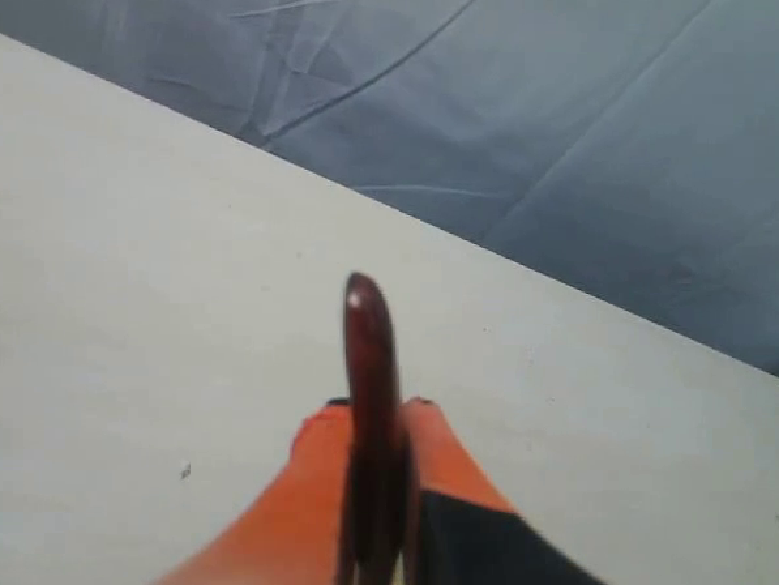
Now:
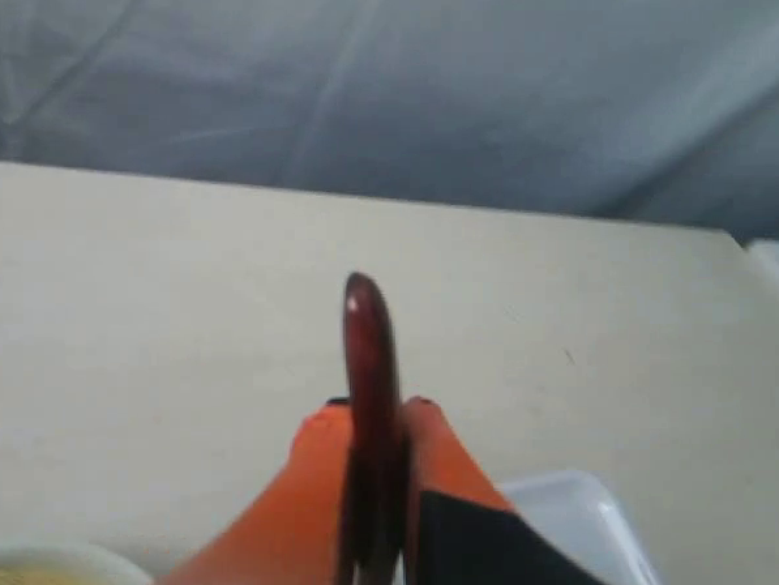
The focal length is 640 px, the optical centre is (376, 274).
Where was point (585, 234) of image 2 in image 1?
[771, 384]
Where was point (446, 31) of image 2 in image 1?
[684, 146]
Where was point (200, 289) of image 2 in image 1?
[440, 322]
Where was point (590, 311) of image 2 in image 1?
out of view
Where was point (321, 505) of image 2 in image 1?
on the gripper
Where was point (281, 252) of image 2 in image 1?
[506, 311]
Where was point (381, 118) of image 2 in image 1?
[588, 214]
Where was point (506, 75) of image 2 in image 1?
[724, 203]
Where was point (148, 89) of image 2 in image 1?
[392, 132]
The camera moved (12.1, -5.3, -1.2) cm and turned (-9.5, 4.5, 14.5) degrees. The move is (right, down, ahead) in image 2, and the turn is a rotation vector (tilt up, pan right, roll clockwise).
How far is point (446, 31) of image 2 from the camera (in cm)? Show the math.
Match in image 1: (684, 146)
Lens distortion: small
Corrected for the turn = (684, 146) rotated by (9.5, -4.5, -14.5) degrees = (584, -32)
Parallax in x = 584 - 446 = 138 px
Pixels from centre = 584 - 376 = 208 px
Depth = (focal length × move right - pixels from centre × move ahead) / parallax = (640 × 12.1 - 208 × (-1.2)) / 138 = (7744 - (-249.6)) / 138 = 7993.6 / 138 = 57.9 cm
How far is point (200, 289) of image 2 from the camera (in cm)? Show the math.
Match in image 1: (440, 322)
Lens distortion: small
Corrected for the turn = (440, 322) rotated by (9.5, -4.5, -14.5) degrees = (387, 206)
Parallax in x = 387 - 200 = 187 px
Pixels from centre = 387 - 376 = 11 px
Depth = (focal length × move right - pixels from centre × move ahead) / parallax = (640 × 12.1 - 11 × (-1.2)) / 187 = (7744 - (-13.2)) / 187 = 7757.2 / 187 = 41.5 cm
